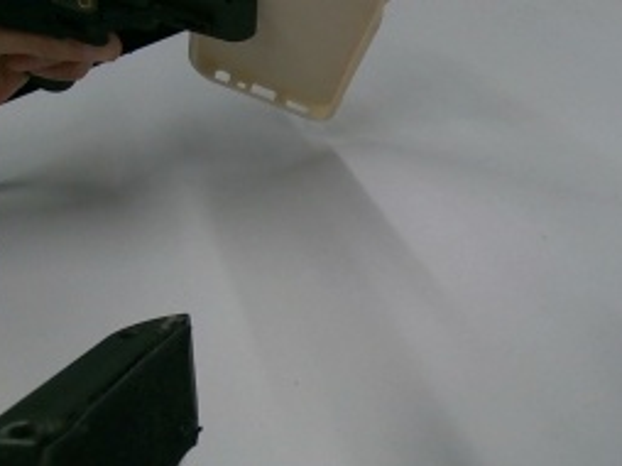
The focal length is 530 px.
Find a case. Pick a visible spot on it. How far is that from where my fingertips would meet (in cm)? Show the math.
Where the fingertips would meet: pixel (430, 325), depth ~ 11.2 cm
Case: pixel (287, 57), depth ~ 26.5 cm
Forward = object depth - fingertip depth = 26.5 - 11.2 = 15.3 cm
Right of the fingertips ~ -5.9 cm
Down from the fingertips ~ -12.4 cm
Total distance = sqrt(forward**2 + right**2 + down**2) = sqrt(15.3**2 + (-5.9)**2 + (-12.4)**2) = 20.6 cm
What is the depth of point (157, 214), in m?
0.315
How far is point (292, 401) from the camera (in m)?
0.213
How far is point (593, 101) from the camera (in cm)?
28.7
